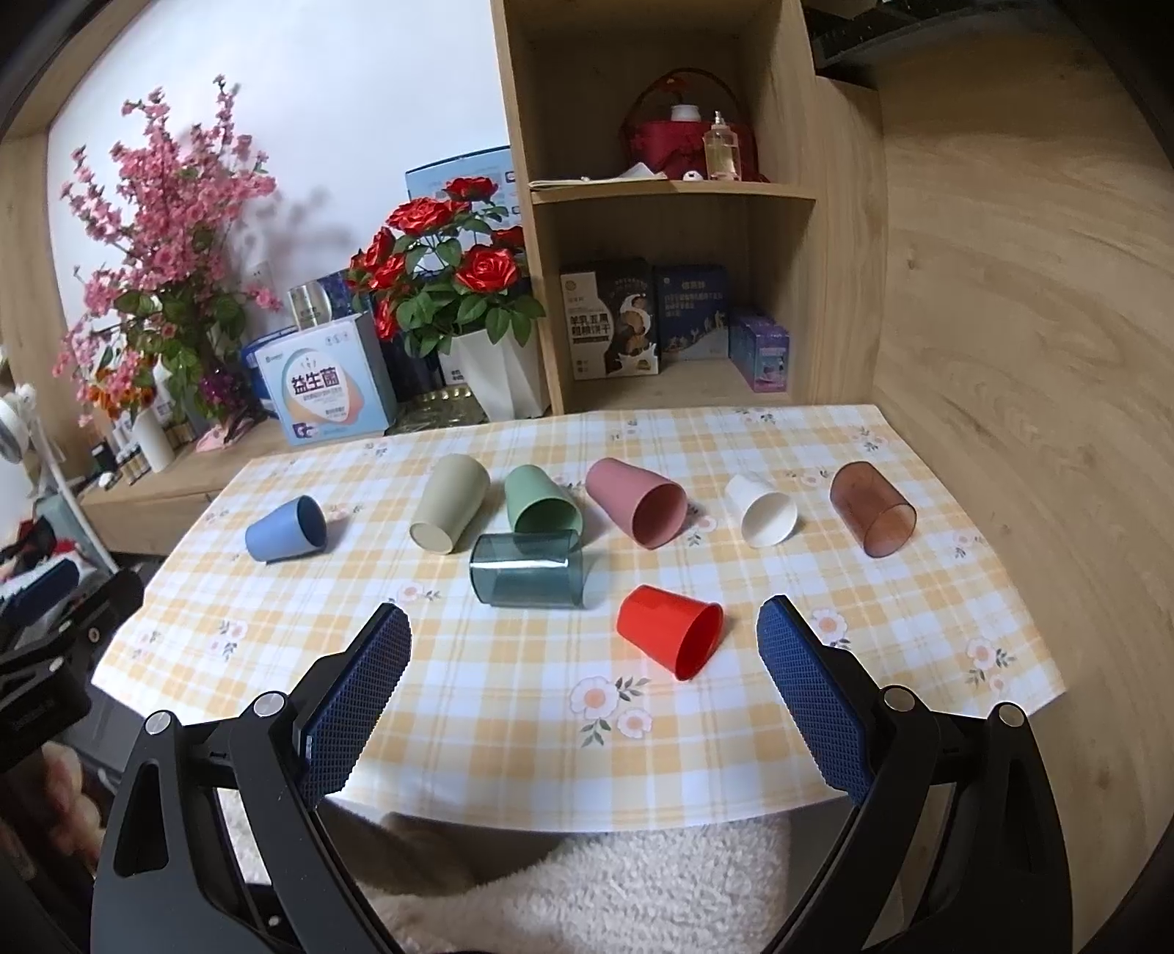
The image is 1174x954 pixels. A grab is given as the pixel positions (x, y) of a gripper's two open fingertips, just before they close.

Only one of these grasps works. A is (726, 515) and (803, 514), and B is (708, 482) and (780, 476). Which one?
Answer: A

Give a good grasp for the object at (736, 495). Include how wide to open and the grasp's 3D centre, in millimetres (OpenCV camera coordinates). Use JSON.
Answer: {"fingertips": [[723, 513], [806, 512]], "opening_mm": 89, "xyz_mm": [188, 27, 434]}

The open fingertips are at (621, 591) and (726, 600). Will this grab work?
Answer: No

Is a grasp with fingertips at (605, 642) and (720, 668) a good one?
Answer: No

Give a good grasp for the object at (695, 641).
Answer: [[613, 623], [726, 620]]

